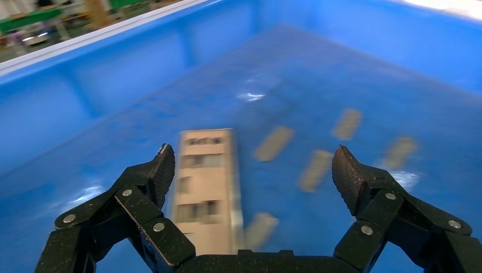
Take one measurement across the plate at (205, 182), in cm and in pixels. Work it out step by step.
Actual span ≈ 4.8 cm
Opposite edges: (173, 193), (238, 190)
Apparent span = √((238 − 173)² + (193 − 190)²) = 65 px
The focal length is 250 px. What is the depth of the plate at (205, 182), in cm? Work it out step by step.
Depth = focal length × actual span ÷ apparent span = 250 × 4.8 ÷ 65 = 18.5 cm
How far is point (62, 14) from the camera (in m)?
1.863
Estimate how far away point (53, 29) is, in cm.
187.3
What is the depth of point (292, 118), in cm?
24.6
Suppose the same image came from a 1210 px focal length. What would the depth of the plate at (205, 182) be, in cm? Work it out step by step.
Depth = focal length × actual span ÷ apparent span = 1210 × 4.8 ÷ 65 = 89.4 cm
